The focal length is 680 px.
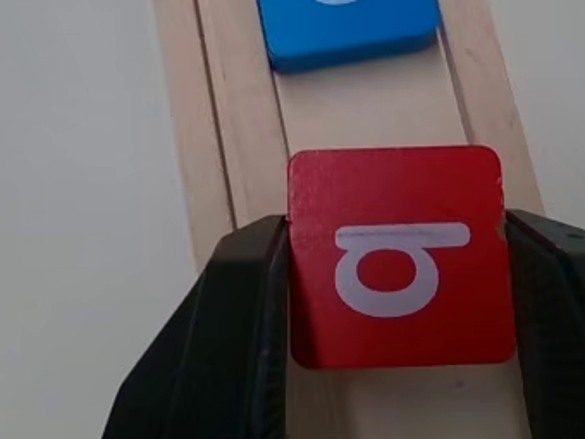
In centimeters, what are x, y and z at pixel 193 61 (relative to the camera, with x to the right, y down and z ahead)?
(-1.8, -2.9, 12.4)

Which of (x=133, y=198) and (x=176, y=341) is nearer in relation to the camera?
(x=176, y=341)

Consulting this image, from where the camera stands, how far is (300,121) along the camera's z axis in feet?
0.407

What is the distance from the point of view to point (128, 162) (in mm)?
128

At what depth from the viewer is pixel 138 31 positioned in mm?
131

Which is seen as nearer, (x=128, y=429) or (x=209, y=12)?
(x=128, y=429)

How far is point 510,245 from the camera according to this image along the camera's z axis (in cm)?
9.3

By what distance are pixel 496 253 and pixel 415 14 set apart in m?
0.050

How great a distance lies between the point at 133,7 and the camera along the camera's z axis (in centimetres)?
13.1

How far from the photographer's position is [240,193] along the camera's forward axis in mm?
122

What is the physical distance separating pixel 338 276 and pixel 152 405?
3.6 cm

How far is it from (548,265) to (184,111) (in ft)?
0.232

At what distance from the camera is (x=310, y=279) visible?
94 millimetres

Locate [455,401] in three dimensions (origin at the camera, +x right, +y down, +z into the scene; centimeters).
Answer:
(2.8, 3.1, 11.7)

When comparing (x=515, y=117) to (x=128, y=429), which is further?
(x=515, y=117)

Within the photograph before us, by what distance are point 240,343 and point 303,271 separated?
26 millimetres

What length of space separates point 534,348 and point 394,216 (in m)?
0.025

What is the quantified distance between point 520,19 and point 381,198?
0.061 m

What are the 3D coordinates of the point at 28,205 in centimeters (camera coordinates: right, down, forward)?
(-4.9, -0.3, 12.8)

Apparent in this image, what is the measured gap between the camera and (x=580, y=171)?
0.127 meters

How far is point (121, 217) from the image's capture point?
12.7 centimetres
